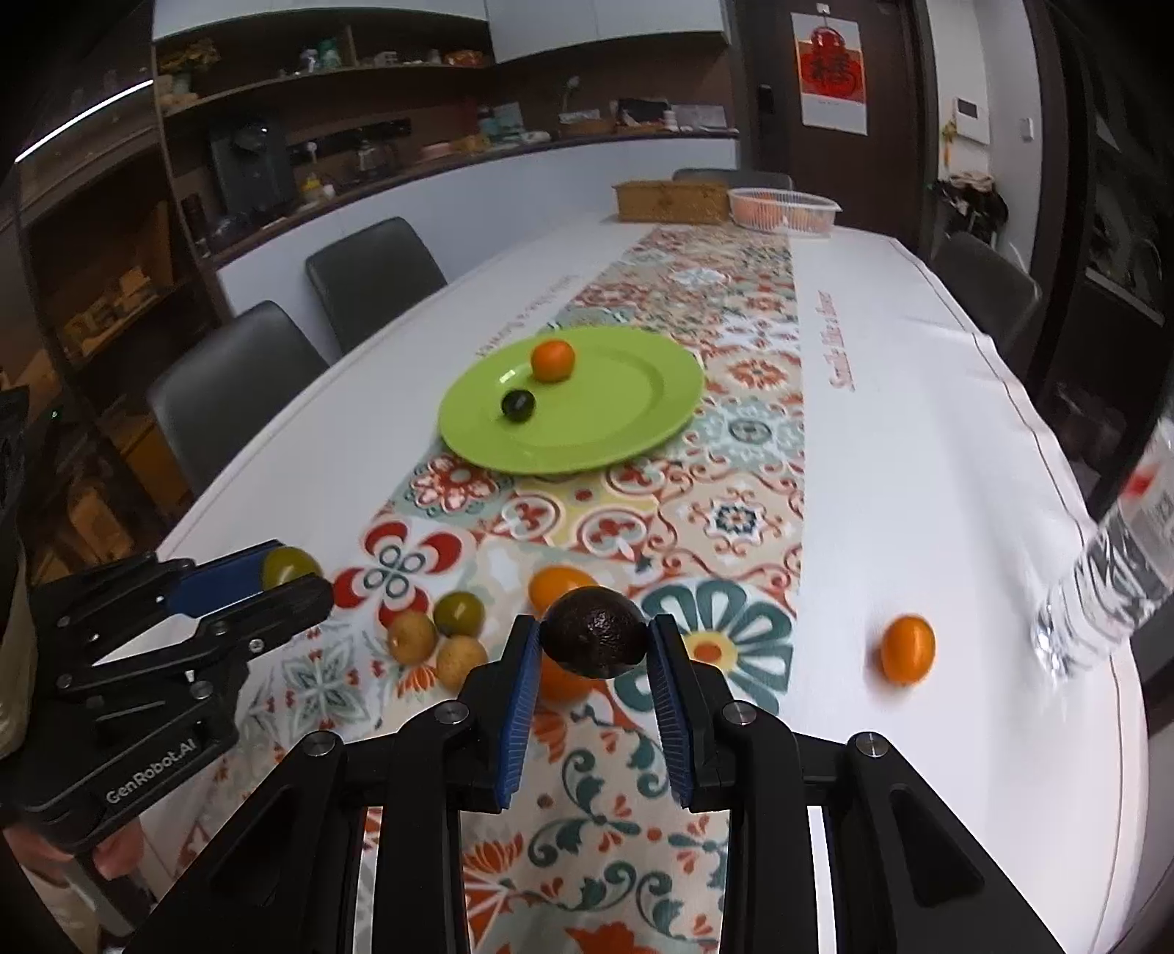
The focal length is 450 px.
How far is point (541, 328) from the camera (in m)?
0.50
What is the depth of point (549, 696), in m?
0.19
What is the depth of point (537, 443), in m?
0.33
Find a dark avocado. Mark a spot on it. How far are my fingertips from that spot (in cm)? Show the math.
Where the fingertips would meet: at (597, 630), depth ≈ 12.9 cm
Dark avocado: at (594, 641), depth ≈ 11.0 cm
Ahead = object depth - fingertip depth = 11.0 - 12.9 = -1.9 cm
Right of the fingertips ≈ -0.1 cm
Down from the fingertips ≈ -0.2 cm
Distance = √(ahead² + right² + down²) = √((-1.9)² + (-0.1)² + (-0.2)²) = 1.9 cm
